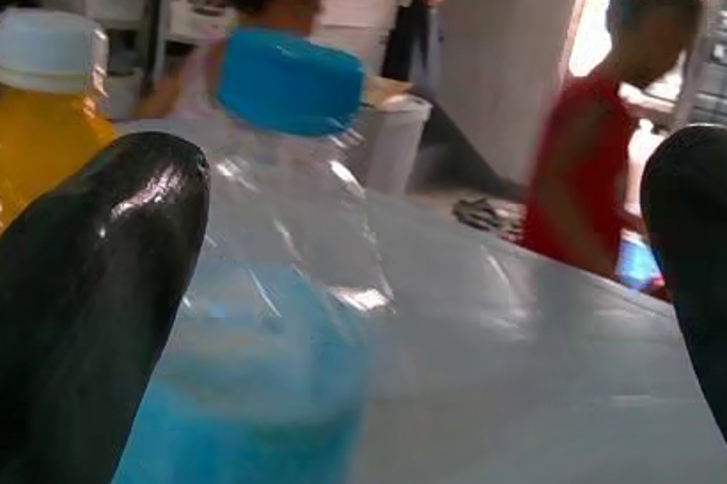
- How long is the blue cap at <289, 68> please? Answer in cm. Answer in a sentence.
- The estimate for the length of the blue cap at <289, 68> is 2.8 centimeters.
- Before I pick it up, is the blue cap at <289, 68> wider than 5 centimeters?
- no
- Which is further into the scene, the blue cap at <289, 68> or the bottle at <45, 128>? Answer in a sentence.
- Between the blue cap at <289, 68> and the bottle at <45, 128>, the object deeper in the scene is the bottle.
